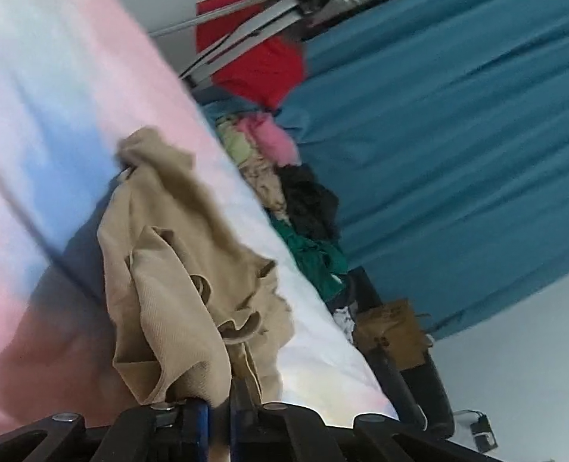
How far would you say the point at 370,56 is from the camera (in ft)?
5.05

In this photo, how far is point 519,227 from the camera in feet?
6.27

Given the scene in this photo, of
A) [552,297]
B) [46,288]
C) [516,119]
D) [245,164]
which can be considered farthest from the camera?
[552,297]

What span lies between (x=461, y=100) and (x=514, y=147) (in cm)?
33.2

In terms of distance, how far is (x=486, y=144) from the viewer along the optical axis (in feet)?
5.74

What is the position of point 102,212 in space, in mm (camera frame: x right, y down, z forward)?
(-139, -17, 323)

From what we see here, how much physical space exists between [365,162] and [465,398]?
1.14 meters

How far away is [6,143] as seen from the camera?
24.7cm

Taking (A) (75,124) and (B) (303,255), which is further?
(B) (303,255)

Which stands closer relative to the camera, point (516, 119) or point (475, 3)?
point (475, 3)

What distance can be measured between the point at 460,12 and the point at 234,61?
932mm

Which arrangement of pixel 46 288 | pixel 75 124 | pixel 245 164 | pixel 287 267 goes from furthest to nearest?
pixel 245 164
pixel 287 267
pixel 75 124
pixel 46 288

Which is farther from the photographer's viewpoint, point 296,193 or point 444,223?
point 444,223

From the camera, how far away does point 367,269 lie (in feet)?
6.52

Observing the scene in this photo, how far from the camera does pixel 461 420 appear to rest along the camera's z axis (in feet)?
5.60

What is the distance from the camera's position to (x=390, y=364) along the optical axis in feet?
4.59

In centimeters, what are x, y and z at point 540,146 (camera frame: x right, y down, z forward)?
(115.5, -40.2, 173.5)

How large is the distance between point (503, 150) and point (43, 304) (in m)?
1.91

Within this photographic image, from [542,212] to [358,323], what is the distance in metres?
1.05

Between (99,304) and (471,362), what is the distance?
207.0 centimetres

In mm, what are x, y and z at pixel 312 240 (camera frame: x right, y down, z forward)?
(96, 33, 1515)

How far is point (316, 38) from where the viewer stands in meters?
1.48

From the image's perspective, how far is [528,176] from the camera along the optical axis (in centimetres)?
177.5
